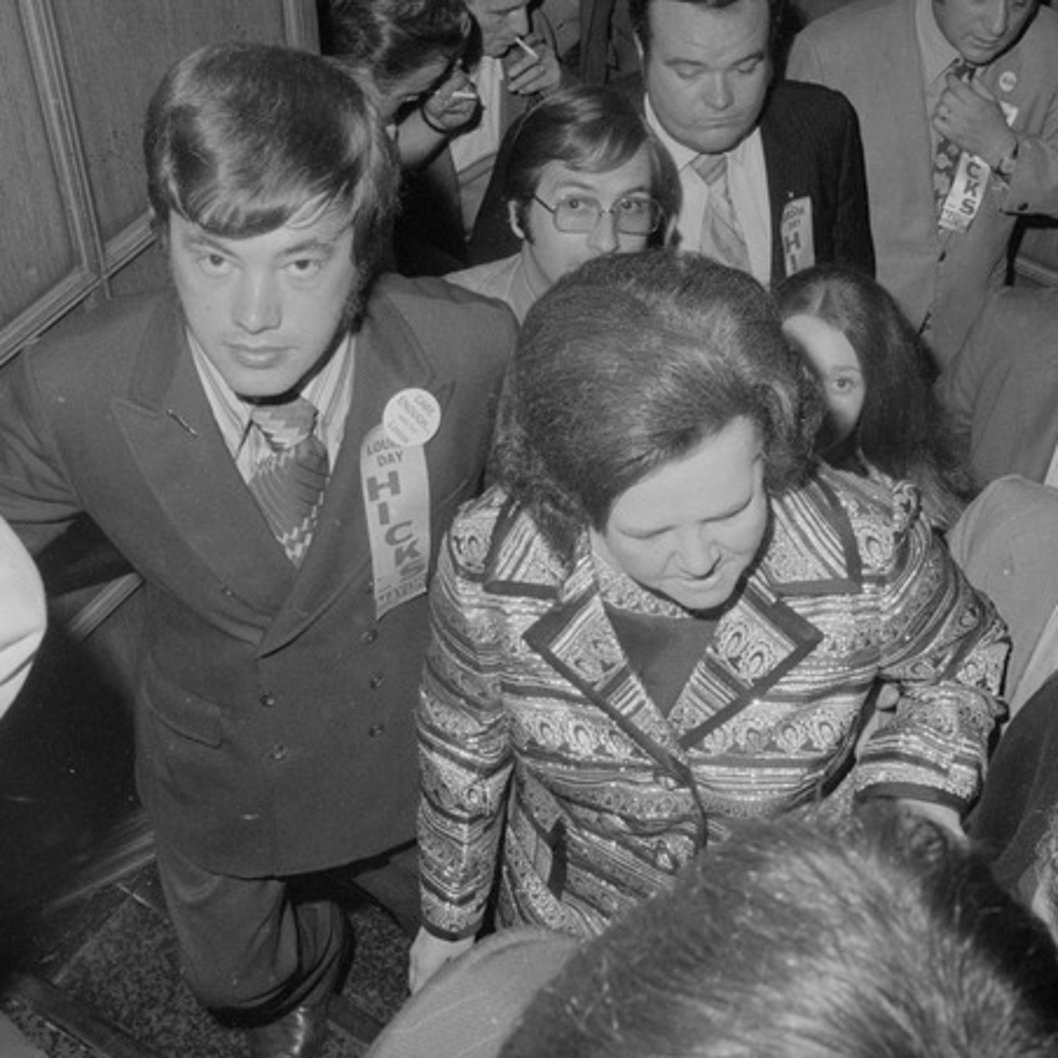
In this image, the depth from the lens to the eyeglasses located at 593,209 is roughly two hundred one centimetres.
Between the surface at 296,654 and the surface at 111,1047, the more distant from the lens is the surface at 111,1047.
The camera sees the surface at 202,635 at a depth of one hundred ninety-nine centimetres.
